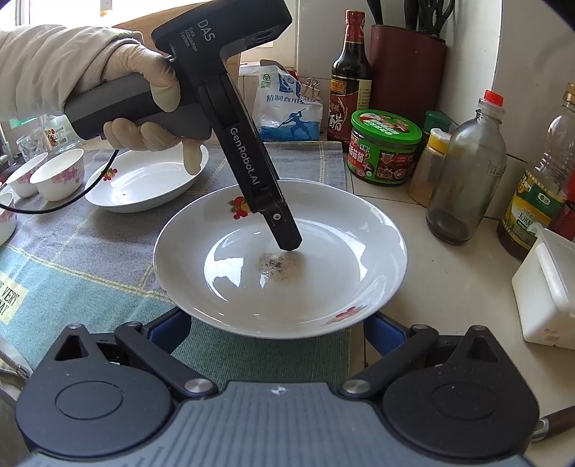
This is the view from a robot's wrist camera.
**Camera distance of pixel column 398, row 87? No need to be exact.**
around 33 centimeters

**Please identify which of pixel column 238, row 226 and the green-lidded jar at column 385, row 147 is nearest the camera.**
pixel column 238, row 226

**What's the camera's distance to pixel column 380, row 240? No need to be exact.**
around 16 centimeters

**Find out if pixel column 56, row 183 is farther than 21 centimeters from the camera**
yes

